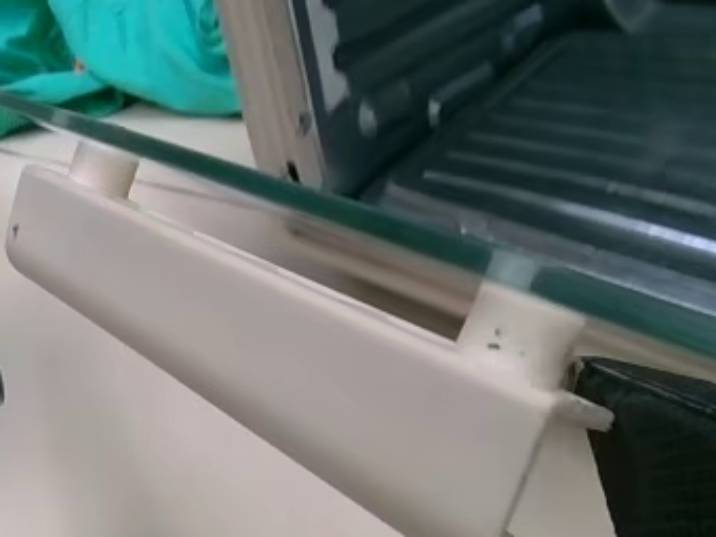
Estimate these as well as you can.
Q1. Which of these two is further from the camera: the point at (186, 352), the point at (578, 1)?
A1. point at (578, 1)

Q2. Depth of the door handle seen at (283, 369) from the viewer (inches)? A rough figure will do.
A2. 4

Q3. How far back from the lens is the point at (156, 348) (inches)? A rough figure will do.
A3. 5

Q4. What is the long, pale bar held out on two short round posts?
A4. A white handle

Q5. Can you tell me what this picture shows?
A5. A close-up of an open glass-edged door with a white handle, with a dark ridged interior behind it and bright teal material in the background.

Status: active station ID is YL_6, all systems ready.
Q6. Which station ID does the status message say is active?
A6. YL_6

